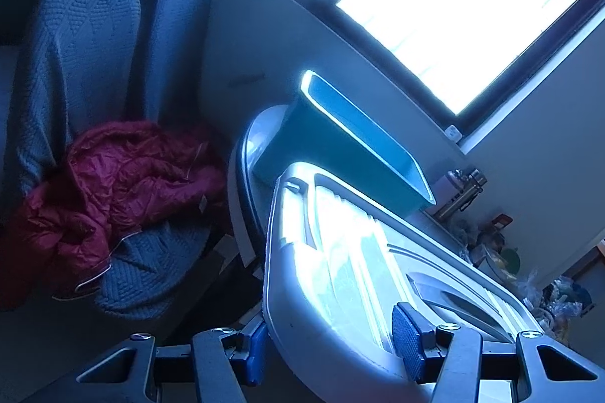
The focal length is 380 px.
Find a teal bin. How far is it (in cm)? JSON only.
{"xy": [324, 131], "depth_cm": 58.4}
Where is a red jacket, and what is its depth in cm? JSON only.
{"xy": [124, 176], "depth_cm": 70.0}
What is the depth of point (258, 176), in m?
0.642
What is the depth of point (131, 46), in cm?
66.0
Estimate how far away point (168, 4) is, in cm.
71.4
